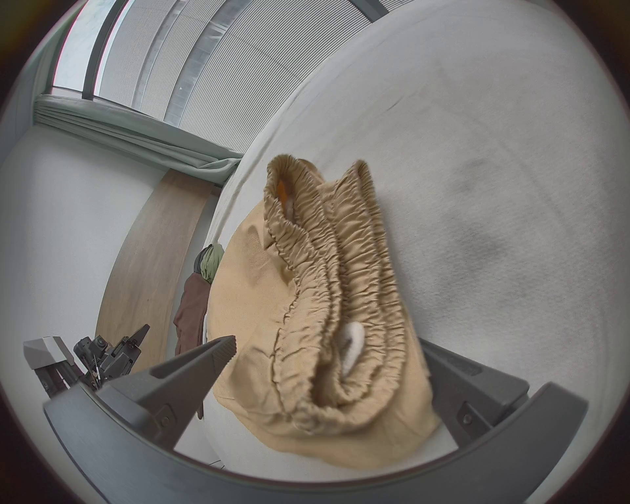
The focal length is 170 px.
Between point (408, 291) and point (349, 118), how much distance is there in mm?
201

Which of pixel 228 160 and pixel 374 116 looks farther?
pixel 228 160

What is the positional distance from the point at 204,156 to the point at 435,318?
4.631 ft

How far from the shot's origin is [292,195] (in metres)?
0.105

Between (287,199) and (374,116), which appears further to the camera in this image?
(374,116)

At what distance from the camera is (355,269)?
0.273 ft

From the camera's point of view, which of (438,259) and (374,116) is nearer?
(438,259)

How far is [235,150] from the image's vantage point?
3.496 feet

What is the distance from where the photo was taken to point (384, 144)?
4.57 inches

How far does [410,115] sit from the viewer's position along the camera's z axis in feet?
0.334

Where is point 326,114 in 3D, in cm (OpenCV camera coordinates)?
(2.0, -21.9, 22.4)

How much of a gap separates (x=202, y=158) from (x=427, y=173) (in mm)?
1373

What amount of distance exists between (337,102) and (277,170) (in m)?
0.223

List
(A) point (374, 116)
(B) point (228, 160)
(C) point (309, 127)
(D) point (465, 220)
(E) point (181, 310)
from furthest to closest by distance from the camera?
(B) point (228, 160)
(E) point (181, 310)
(C) point (309, 127)
(A) point (374, 116)
(D) point (465, 220)

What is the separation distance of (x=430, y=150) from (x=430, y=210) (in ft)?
0.146

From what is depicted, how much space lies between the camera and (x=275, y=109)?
870mm

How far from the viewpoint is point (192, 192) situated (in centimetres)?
104.8

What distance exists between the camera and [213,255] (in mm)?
428

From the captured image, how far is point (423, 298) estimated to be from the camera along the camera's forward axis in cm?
7.1

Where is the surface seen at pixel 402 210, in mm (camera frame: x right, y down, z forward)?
(52, -25, 92)

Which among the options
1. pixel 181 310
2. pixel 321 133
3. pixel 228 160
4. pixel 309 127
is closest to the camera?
pixel 321 133

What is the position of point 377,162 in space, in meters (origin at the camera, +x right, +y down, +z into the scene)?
(0.049, -0.069, 0.117)

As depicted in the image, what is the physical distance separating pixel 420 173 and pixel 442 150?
0.021 meters
